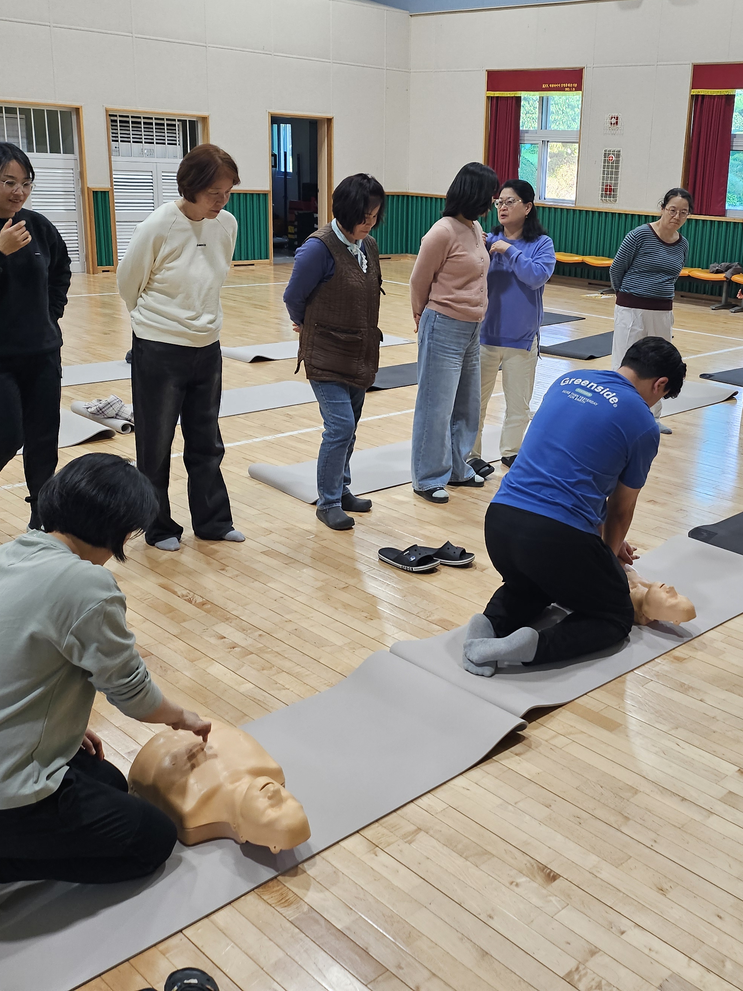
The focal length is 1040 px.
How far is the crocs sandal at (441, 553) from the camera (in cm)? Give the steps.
Edges: (415, 545), (463, 567)
Actual size ~ 22.1 cm
Size in pixels = sqrt((463 - 415)**2 + (567 - 545)**2) = 53 px
Depth = focal length * actual size / size in pixels = 1040 * 22.1 / 53 = 433.7 cm
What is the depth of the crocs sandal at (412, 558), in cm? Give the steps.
Edges: (378, 558), (437, 558)
Actual size ~ 24.1 cm
Size in pixels = 437 - 378 = 59 px
Depth = focal length * actual size / size in pixels = 1040 * 24.1 / 59 = 424.8 cm
